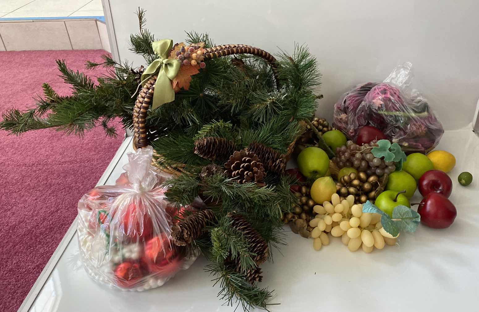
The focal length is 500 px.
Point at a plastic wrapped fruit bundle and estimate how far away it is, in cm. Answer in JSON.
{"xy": [130, 230], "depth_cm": 97.9}
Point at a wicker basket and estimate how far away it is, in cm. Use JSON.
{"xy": [150, 89], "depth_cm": 105.5}
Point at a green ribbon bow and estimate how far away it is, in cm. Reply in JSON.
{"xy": [163, 72], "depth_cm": 105.9}
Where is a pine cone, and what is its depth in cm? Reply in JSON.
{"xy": [251, 238], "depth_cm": 97.4}
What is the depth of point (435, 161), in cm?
132.5
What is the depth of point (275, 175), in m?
1.107
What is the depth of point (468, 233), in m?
1.151
